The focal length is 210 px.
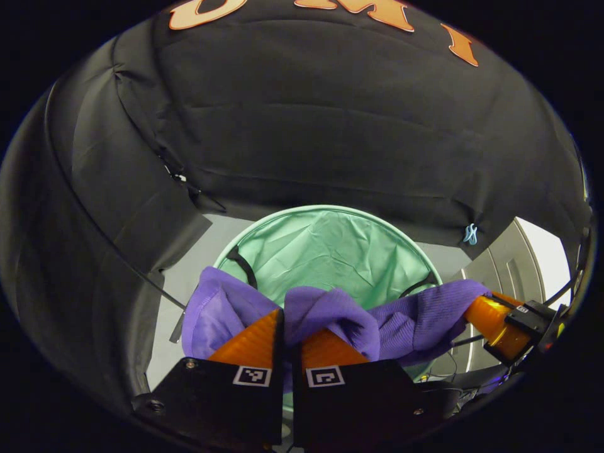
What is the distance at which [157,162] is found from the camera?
58.4 centimetres

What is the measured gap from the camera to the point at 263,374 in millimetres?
64

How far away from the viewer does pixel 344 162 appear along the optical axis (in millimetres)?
665

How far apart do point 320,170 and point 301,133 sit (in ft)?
0.57

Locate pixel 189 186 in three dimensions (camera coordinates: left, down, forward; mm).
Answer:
(491, -202, 766)

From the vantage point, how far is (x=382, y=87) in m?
0.41

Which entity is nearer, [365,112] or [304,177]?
[365,112]

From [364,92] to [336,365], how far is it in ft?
2.14

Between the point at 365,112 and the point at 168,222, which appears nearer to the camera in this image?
the point at 365,112

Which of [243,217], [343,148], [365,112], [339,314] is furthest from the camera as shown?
[243,217]

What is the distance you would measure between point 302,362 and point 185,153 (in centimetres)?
87.0

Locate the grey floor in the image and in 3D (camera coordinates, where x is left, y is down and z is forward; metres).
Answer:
(185, 264), at (0.488, 0.181, 0.729)

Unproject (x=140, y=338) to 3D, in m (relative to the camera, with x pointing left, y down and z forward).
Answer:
(0.608, 0.485, 0.459)

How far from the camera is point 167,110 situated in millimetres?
496

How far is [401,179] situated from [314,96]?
0.45 meters

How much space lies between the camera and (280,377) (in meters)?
0.07

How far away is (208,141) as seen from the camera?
637mm

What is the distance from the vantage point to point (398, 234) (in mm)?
346
